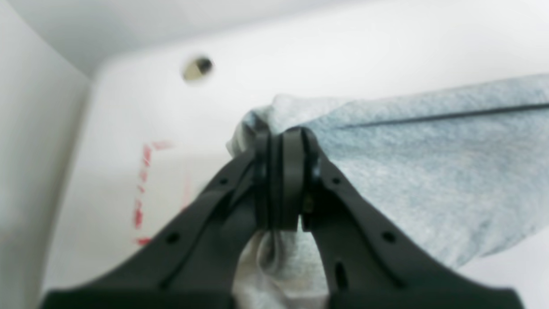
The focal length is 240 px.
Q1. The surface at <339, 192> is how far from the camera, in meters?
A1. Around 0.080 meters.

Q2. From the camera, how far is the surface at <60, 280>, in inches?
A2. Around 14.0 inches.

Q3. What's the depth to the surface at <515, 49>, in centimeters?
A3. Around 32.6 centimeters.

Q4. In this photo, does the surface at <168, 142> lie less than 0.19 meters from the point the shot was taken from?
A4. No.

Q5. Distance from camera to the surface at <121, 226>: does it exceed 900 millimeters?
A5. No.

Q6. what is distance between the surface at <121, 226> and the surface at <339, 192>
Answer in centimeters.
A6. Around 39.5 centimeters.

